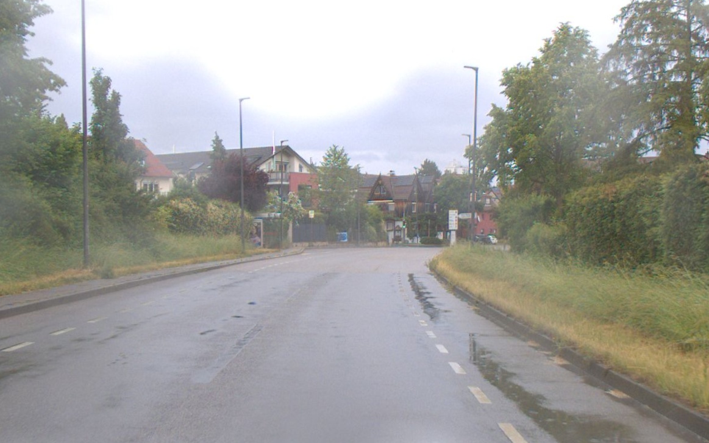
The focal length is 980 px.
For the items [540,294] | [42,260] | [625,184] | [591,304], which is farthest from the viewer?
[625,184]

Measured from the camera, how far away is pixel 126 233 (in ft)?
126

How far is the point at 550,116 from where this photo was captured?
51.2 metres

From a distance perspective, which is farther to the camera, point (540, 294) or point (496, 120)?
point (496, 120)

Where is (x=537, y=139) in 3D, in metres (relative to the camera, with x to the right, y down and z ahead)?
(9.29, -3.98, 50.07)

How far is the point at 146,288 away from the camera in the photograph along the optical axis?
82.6ft

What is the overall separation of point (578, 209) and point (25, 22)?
19.1 m

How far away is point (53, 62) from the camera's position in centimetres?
2697

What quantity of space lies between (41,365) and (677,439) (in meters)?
6.97

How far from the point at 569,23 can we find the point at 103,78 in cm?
2500

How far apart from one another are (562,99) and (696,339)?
41.9m

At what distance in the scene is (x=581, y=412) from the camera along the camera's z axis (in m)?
8.61

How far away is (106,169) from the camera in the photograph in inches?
1544

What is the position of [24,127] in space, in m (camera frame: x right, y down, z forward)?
(-8.86, -2.40, 26.39)

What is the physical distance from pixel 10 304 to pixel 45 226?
35.4ft

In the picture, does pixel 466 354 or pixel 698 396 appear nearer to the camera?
pixel 698 396

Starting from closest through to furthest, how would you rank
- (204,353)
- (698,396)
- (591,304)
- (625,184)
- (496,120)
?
1. (698,396)
2. (204,353)
3. (591,304)
4. (625,184)
5. (496,120)

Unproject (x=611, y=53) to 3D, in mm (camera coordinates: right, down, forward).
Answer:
(9029, -5619, 34628)

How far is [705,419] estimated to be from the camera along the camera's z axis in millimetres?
7836

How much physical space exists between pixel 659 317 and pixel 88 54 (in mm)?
20707

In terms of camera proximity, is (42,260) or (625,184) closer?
(42,260)

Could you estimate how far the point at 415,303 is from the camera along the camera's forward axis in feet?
72.2

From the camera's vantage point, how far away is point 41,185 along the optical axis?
31305 millimetres
